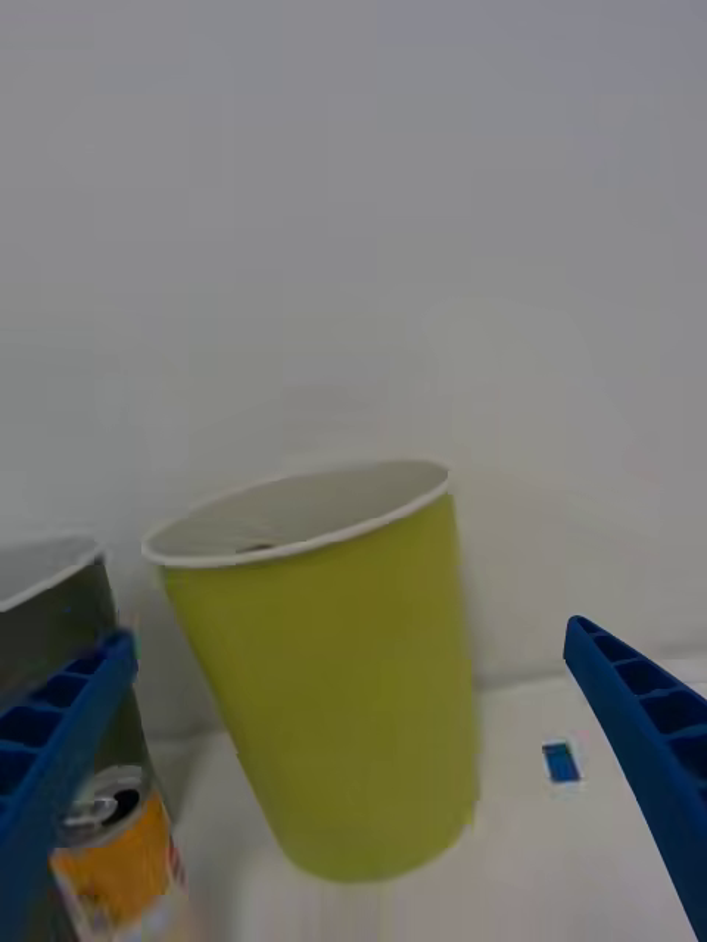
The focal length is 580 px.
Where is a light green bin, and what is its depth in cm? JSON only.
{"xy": [339, 679], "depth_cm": 31.1}
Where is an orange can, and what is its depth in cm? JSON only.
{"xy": [121, 858], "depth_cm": 26.1}
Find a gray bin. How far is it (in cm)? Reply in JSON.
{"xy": [58, 618], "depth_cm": 32.8}
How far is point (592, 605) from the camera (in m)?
0.505
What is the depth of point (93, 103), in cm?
42.5
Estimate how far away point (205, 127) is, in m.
0.426
